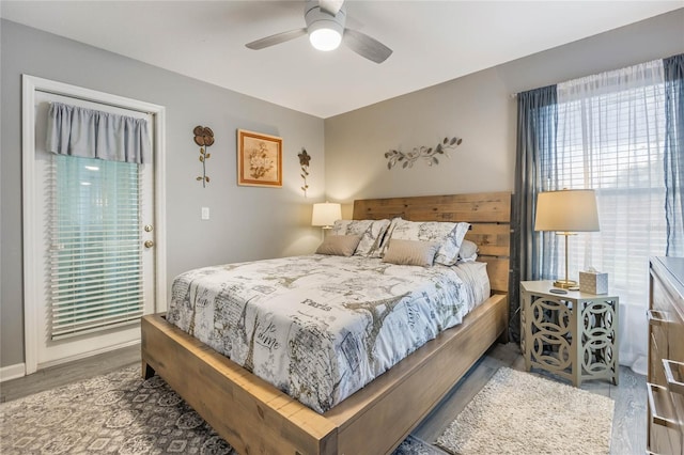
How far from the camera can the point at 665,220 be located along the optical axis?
2.10 metres

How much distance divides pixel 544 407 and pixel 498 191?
1.78 metres

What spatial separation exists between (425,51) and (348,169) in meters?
1.78

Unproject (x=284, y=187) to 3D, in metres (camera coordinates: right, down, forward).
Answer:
(-0.72, -0.50, 3.95)

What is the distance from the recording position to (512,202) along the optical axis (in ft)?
9.24

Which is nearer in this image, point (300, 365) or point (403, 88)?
point (300, 365)

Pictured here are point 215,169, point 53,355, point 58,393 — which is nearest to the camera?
point 58,393

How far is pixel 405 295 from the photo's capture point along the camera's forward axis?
1.65 metres

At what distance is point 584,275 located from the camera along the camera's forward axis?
2137mm

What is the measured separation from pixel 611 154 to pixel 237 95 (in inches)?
137

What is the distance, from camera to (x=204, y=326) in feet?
5.75

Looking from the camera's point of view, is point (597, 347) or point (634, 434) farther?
point (597, 347)

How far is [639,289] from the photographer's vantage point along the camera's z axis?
222 centimetres

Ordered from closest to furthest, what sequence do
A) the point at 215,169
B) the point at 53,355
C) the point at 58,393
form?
the point at 58,393 < the point at 53,355 < the point at 215,169

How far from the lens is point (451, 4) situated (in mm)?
2043

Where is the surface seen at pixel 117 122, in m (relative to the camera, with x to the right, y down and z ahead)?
(-1.91, -0.89, 2.67)

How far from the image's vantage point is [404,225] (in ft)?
9.64

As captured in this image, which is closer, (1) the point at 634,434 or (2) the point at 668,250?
(1) the point at 634,434

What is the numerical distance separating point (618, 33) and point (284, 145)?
3.23 m

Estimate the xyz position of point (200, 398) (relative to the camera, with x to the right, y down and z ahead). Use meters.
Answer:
(-0.71, 0.86, 1.58)

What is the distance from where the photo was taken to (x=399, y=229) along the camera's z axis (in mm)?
2939

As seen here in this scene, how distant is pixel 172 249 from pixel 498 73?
3.47 metres

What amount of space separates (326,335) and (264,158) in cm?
294
